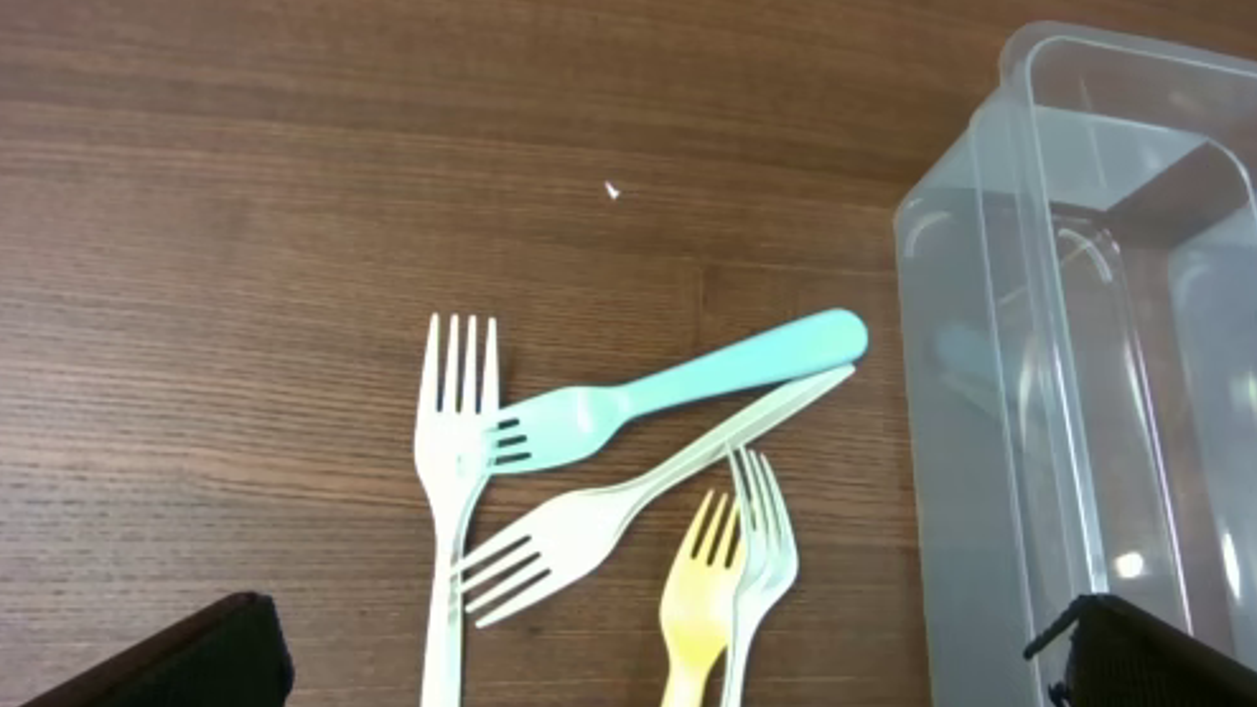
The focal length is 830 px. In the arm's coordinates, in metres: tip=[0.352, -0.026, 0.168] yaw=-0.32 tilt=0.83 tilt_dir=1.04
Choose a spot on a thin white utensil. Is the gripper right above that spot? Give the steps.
Thin white utensil: pixel (553, 545)
Where the gripper would land: (539, 637)
Gap right in the picture: about 0.003 m
Gap up in the picture: about 0.028 m
Picture right, in the arm's axes = (cos(yaw), sin(yaw)) = (cos(-0.32), sin(-0.32)) = (0.949, -0.315)
Picture up, in the arm's axes = (-sin(yaw), cos(yaw)) = (0.315, 0.949)
Move = gap right * picture right + gap up * picture up = 0.003 * (0.949, -0.315) + 0.028 * (0.315, 0.949) = (0.012, 0.026) m
Target = tip + move = (0.352, -0.026) + (0.012, 0.026) = (0.364, 0.000) m
Distance to move = sqrt(0.012^2 + 0.026^2) = 0.029 m
Lined up (within 0.02 m)? 0.029 >= 0.02, so no
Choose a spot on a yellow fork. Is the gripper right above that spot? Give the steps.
Yellow fork: pixel (698, 593)
Where the gripper would land: (539, 637)
Gap right in the picture: about 0.051 m
Gap up in the picture: about 0.014 m
Picture right, in the arm's axes = (cos(yaw), sin(yaw)) = (cos(-0.32), sin(-0.32)) = (0.949, -0.315)
Picture up, in the arm's axes = (-sin(yaw), cos(yaw)) = (0.315, 0.949)
Move = gap right * picture right + gap up * picture up = 0.051 * (0.949, -0.315) + 0.014 * (0.315, 0.949) = (0.053, -0.003) m
Target = tip + move = (0.352, -0.026) + (0.053, -0.003) = (0.405, -0.029) m
Distance to move = sqrt(0.053^2 + (-0.003)^2) = 0.053 m
Lined up (within 0.02 m)? 0.053 >= 0.02, so no
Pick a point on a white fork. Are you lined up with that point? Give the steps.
White fork: pixel (451, 446)
Where the gripper would land: (539, 637)
Gap right in the picture: about -0.032 m
Gap up in the picture: about 0.059 m
Picture right, in the arm's axes = (cos(yaw), sin(yaw)) = (cos(-0.32), sin(-0.32)) = (0.949, -0.315)
Picture up, in the arm's axes = (-sin(yaw), cos(yaw)) = (0.315, 0.949)
Move = gap right * picture right + gap up * picture up = -0.032 * (0.949, -0.315) + 0.059 * (0.315, 0.949) = (-0.012, 0.066) m
Target = tip + move = (0.352, -0.026) + (-0.012, 0.066) = (0.340, 0.040) m
Distance to move = sqrt((-0.012)^2 + 0.066^2) = 0.067 m
Lined up (within 0.02 m)? 0.067 >= 0.02, so no
